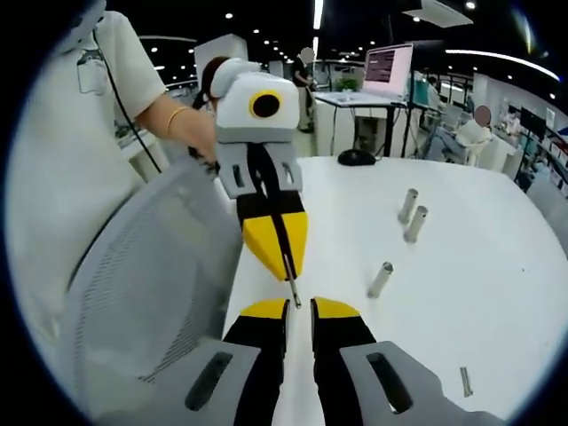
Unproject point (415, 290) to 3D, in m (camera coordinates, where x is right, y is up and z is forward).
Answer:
(0.168, -0.102, 0.204)

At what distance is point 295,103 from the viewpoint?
5.59 inches

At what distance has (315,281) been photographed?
23.9 centimetres

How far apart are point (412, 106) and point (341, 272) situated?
6.106ft

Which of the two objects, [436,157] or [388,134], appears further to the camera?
[436,157]

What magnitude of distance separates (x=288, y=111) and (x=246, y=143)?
50 millimetres

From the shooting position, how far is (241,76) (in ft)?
0.39

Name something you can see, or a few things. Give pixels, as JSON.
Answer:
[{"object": "white table", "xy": [497, 266]}, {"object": "thin cotter pin", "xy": [295, 297]}]

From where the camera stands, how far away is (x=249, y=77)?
0.12 metres

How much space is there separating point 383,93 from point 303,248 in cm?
73.6

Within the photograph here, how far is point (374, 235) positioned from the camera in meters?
0.29

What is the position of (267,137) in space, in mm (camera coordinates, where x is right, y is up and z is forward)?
(-24, 73, 163)

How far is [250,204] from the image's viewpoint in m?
0.13

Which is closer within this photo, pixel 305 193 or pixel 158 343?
pixel 158 343

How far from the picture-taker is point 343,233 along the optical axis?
301 mm

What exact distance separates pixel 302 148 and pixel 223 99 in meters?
2.77

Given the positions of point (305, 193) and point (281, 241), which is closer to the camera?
point (281, 241)

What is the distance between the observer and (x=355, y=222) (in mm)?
319
